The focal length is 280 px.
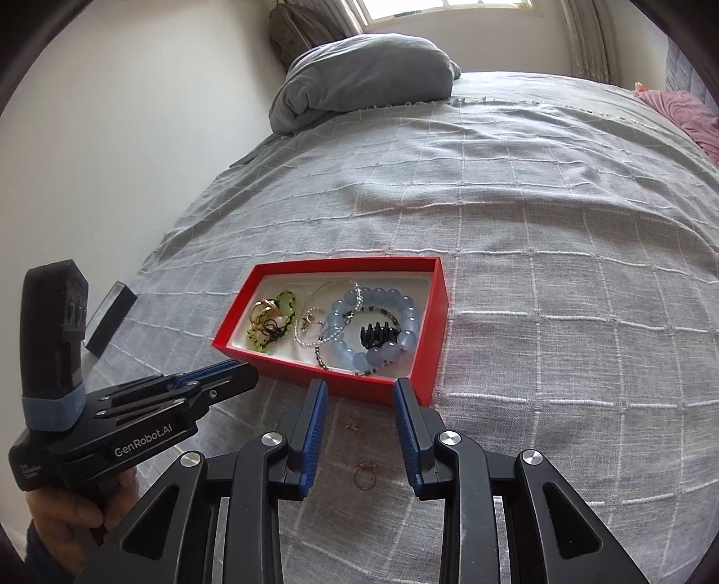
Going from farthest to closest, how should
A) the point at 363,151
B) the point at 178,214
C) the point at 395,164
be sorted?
the point at 178,214, the point at 363,151, the point at 395,164

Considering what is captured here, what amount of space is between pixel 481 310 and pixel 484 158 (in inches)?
10.61

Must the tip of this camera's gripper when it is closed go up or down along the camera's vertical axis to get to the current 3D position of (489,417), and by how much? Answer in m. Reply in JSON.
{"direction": "down", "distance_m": 0.031}

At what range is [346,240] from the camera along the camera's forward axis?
32.1 centimetres

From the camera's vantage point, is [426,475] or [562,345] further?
[562,345]

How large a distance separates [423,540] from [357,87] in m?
0.89

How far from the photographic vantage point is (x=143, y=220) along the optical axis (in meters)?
1.00

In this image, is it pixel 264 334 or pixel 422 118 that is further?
pixel 422 118

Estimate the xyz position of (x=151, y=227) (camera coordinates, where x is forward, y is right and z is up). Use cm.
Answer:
(105.3, -106.4, 44.2)

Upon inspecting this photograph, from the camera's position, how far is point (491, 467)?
6.7 cm

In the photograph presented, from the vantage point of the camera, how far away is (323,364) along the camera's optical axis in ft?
0.59

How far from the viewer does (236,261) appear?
39.0 cm

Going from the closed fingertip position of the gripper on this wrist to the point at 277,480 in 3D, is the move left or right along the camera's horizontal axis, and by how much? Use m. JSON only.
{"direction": "left", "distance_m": 0.025}

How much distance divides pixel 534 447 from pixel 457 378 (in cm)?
7.5

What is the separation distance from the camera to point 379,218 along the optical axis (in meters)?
0.32

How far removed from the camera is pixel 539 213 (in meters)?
0.24

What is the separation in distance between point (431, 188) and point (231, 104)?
5.878ft

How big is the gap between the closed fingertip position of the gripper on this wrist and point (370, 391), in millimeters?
40

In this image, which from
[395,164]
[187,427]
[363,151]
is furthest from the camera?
[363,151]

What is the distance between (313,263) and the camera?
0.23 m

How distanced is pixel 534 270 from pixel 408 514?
0.721 ft

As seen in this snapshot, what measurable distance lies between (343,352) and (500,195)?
238 millimetres

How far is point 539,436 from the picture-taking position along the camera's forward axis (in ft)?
0.46

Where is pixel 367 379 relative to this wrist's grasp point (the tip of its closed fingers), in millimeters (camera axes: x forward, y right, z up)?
(19, 2, 2)

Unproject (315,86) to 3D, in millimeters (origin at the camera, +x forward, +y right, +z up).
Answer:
(577, -130, 644)

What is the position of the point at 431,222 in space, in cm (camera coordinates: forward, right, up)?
(28.6, 7.7, 10.2)

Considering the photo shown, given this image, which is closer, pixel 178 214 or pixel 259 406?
pixel 259 406
